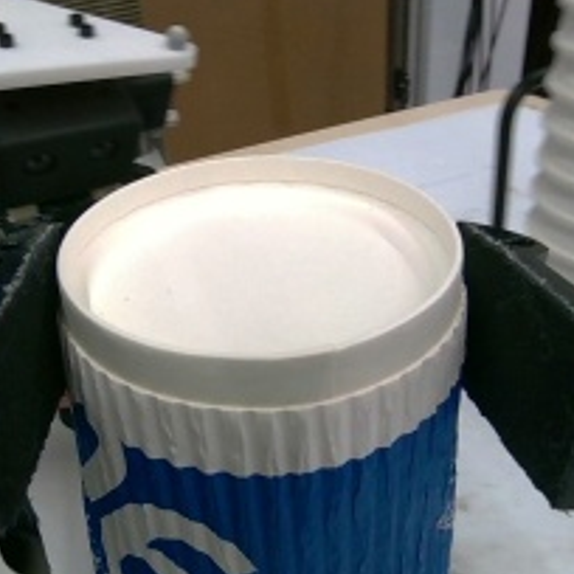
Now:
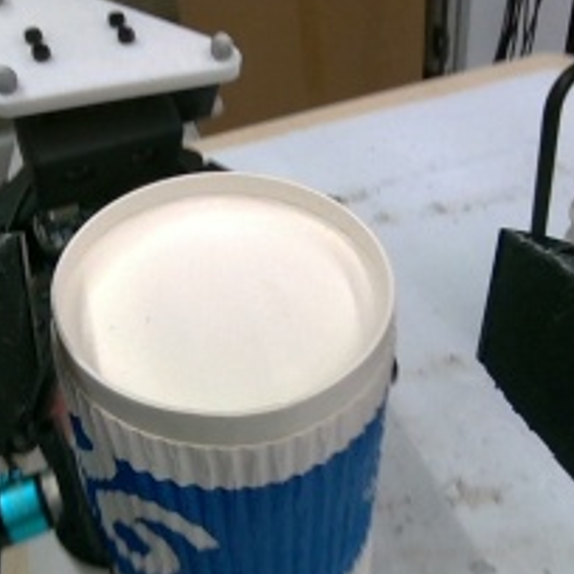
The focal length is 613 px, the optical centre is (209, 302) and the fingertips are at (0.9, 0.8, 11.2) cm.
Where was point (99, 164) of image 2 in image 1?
[61, 154]
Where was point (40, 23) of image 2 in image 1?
[4, 19]
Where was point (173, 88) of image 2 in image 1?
[131, 74]
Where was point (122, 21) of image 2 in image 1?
[81, 20]
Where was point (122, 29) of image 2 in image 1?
[82, 26]
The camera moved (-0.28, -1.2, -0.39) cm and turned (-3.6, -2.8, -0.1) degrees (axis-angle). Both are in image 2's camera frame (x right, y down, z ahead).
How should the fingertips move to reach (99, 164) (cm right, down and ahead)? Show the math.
Same point in image 1: (61, 154)
Lens distortion: small
Corrected for the turn = (61, 154) rotated by (3.6, 2.8, 0.1) degrees = (90, 114)
Shift in y = 114 − 164 = -50 px
Pixels from centre = 114 − 302 = -188 px
Depth = (focal length × move down − pixels from centre × move ahead) ÷ shift = (613 × (-1.2) − (-188) × (-0.39)) ÷ (-50) = (-735.6 − 73.32) ÷ (-50) = -808.92 ÷ (-50) = 16.2 cm
Right of the camera = (x − centre x) × depth ÷ focal length = (99 − 209) × 16.2 ÷ 613 = -2.9 cm
Down from the camera = (y − centre y) × depth ÷ focal length = (164 − 302) × 16.2 ÷ 613 = -3.6 cm
From the fingertips = (right, down, depth) − fingertips = (-2.9, -3.6, 16.2) − (0.9, 0.8, 11.2) = (-3.8, -4.4, 5.0) cm
Would the fingertips close on that exact spot? no
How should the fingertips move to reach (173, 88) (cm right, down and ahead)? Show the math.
Same point in image 1: (131, 74)
Lens distortion: small
Corrected for the turn = (131, 74) rotated by (3.6, 2.8, 0.1) degrees = (160, 30)
Shift in y = 30 − 88 = -58 px
Pixels from centre = 30 − 302 = -272 px
Depth = (focal length × move down − pixels from centre × move ahead) ÷ shift = (613 × (-1.2) − (-272) × (-0.39)) ÷ (-58) = (-735.6 − 106.08) ÷ (-58) = -841.68 ÷ (-58) = 14.5 cm
Right of the camera = (x − centre x) × depth ÷ focal length = (173 − 209) × 14.5 ÷ 613 = -0.9 cm
Down from the camera = (y − centre y) × depth ÷ focal length = (88 − 302) × 14.5 ÷ 613 = -5.1 cm
From the fingertips = (right, down, depth) − fingertips = (-0.9, -5.1, 14.5) − (0.9, 0.8, 11.2) = (-1.8, -5.9, 3.3) cm
Would the fingertips close on that exact spot? no
